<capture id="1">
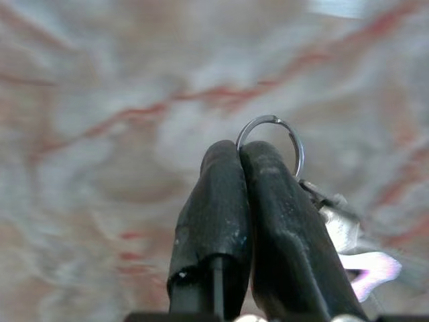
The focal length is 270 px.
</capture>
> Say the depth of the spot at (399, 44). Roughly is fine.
209 mm
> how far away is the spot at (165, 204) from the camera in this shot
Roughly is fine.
213 mm
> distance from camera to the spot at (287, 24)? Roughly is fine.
175 mm
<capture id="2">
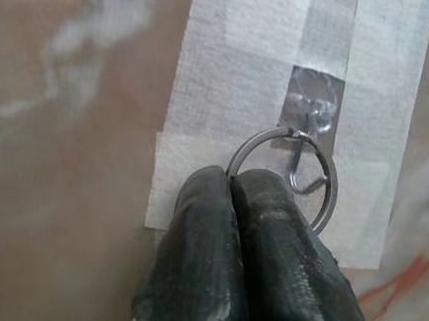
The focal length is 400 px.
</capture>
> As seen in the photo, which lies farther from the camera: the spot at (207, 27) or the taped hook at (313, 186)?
the taped hook at (313, 186)
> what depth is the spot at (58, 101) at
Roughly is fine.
90 mm
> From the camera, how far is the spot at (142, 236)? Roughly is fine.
106 mm
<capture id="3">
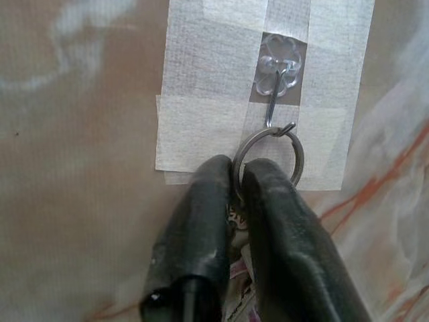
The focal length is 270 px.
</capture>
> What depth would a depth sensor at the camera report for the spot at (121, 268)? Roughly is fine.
110 mm
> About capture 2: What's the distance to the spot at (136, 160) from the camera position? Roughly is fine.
100 mm
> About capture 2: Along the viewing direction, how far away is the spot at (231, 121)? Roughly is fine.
111 mm
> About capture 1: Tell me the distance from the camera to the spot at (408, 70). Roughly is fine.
224 mm
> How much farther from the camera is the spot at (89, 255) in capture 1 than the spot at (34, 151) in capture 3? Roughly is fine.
129 mm
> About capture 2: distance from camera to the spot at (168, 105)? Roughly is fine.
101 mm
